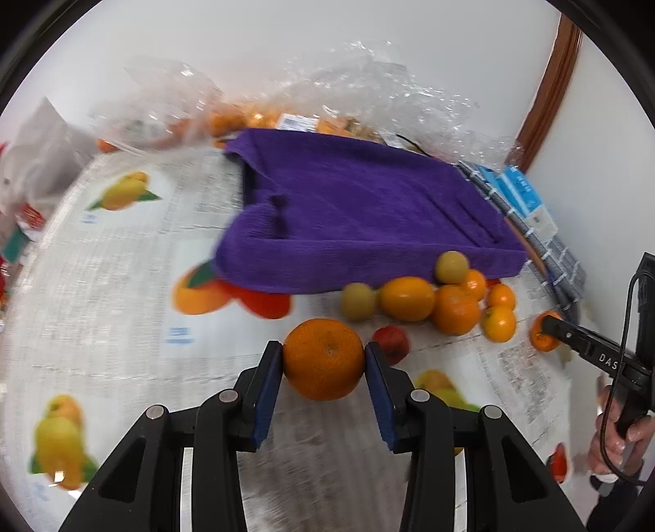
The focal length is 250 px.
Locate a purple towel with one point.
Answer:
[360,213]

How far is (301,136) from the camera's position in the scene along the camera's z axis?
0.895 feet

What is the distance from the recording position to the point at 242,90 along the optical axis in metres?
0.323

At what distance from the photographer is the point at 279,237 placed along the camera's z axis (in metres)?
0.182

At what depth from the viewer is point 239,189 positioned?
228 mm

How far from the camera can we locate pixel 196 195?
0.686 feet

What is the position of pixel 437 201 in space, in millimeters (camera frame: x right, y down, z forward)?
(152, -111, 303)

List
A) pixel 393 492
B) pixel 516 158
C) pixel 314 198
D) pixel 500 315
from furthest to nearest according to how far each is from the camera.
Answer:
1. pixel 516 158
2. pixel 314 198
3. pixel 500 315
4. pixel 393 492

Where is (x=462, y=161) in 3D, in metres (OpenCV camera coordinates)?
(0.232, -0.204, 0.340)

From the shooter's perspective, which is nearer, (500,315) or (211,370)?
(211,370)

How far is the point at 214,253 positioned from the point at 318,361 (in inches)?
3.91

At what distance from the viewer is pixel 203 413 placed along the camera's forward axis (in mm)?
62

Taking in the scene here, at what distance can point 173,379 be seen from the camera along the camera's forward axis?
11.5 cm

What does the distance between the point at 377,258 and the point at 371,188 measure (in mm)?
151

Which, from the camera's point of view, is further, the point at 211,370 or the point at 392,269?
the point at 392,269

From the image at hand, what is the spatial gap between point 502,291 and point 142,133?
16.97 inches

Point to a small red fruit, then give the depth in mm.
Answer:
(392,343), 144 mm

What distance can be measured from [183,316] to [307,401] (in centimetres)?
9.1

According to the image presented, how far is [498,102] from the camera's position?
1.320 feet
